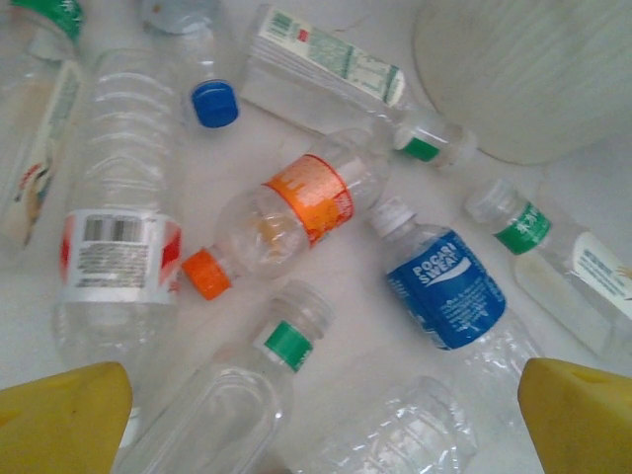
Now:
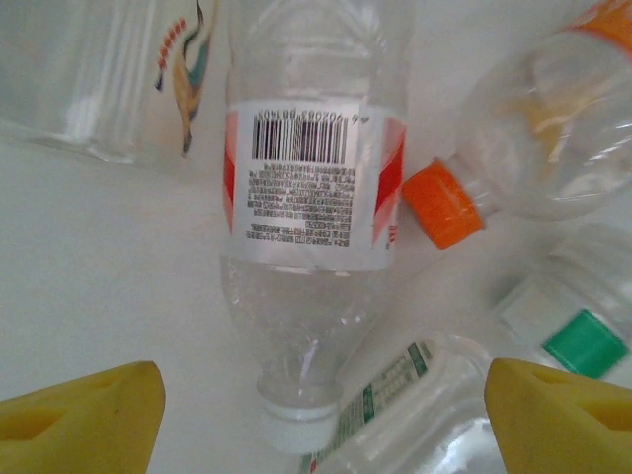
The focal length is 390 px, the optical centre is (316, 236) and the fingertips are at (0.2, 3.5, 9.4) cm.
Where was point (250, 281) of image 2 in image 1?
[76, 316]
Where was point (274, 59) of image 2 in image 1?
[100, 188]
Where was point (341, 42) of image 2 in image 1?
[140, 182]
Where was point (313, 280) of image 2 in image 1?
[121, 310]
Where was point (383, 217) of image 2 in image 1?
[166, 273]
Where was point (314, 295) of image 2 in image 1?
[121, 320]
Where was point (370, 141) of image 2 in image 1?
[157, 231]
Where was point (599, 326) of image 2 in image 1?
[295, 332]
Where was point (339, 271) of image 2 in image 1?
[138, 302]
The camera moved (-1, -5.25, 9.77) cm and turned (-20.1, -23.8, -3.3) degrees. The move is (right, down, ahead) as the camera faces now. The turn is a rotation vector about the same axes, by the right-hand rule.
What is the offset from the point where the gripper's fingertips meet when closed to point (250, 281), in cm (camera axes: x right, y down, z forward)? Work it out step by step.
Same point in image 1: (76, 316)
Lens distortion: small
With the camera's turn undone = (76, 316) rotated by (20.1, 23.8, 3.3) degrees = (264, 167)
Shift in y = 167 - 281 = -114 px
Pixels from centre = 167 - 236 = -69 px
Depth = (focal length * move down - pixels from centre * move ahead) / shift = (390 * (-5.25) - (-69) * 9.77) / (-114) = (-2047.5 - (-674.13)) / (-114) = -1373.37 / (-114) = 12.0 cm
Right of the camera = (x - centre x) * depth / focal length = (250 - 316) * 12.0 / 390 = -2.0 cm
Down from the camera = (y - centre y) * depth / focal length = (281 - 236) * 12.0 / 390 = 1.4 cm
Offset = (right, down, depth) - fingertips = (-2.0, 1.4, 12.0) - (0.2, 3.5, 9.4) = (-2.2, -2.1, 2.6) cm
Is that point where the fingertips would close? no
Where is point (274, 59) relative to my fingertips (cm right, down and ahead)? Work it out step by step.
Same point in image 1: (100, 188)
Lens distortion: small, but the parallax is too slight for a reliable depth
Depth by eye: about 11.5 cm
Right of the camera = (x - centre x) * depth / focal length = (274 - 316) * 11.5 / 390 = -1.2 cm
Down from the camera = (y - centre y) * depth / focal length = (59 - 236) * 11.5 / 390 = -5.2 cm
Offset = (right, down, depth) - fingertips = (-1.2, -5.2, 11.5) - (0.2, 3.5, 9.4) = (-1.4, -8.7, 2.1) cm
Is that point where the fingertips would close? no
